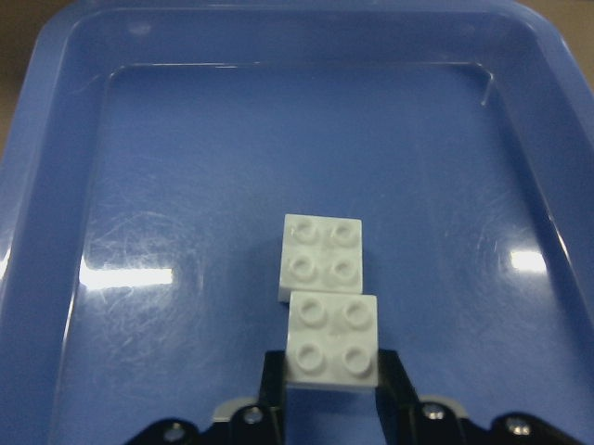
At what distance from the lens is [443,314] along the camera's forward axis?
0.183 m

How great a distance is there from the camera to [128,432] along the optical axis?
0.155m

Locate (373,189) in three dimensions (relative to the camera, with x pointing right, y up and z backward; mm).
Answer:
(36, 16, -211)

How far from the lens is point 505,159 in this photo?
0.224 meters

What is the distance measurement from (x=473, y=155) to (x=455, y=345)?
10.1cm

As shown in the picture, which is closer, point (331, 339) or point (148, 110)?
point (331, 339)

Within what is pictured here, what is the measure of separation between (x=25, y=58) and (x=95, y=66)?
48 mm

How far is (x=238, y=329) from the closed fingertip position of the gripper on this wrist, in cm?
4.2

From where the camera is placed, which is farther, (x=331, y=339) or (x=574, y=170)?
(x=574, y=170)

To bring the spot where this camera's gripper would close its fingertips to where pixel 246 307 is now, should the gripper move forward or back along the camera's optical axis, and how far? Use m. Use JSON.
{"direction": "forward", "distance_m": 0.020}

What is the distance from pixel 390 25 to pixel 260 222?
5.29 inches

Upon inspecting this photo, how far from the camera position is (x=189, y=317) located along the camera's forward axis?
17.6cm

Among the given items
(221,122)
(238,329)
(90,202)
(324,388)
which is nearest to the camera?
(324,388)

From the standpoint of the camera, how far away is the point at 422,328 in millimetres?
180

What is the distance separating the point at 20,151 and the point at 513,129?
0.778 ft

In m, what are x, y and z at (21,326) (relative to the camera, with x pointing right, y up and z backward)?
(-0.098, -0.037, -0.153)

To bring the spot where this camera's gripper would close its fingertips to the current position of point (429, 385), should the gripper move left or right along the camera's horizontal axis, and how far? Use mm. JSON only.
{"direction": "right", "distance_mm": 39}

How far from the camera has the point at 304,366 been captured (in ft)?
0.480

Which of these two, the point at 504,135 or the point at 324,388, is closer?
the point at 324,388

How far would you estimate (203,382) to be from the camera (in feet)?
0.541

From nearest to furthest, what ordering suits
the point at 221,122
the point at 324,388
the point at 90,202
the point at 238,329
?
the point at 324,388, the point at 238,329, the point at 90,202, the point at 221,122

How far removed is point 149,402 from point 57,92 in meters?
0.141

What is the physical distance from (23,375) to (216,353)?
0.067 metres

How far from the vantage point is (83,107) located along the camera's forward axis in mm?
213

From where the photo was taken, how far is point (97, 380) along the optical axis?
163 mm

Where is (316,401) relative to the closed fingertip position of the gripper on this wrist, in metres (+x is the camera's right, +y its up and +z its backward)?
(-0.005, -0.011, -0.004)

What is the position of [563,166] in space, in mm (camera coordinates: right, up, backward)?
(127, 27, -206)
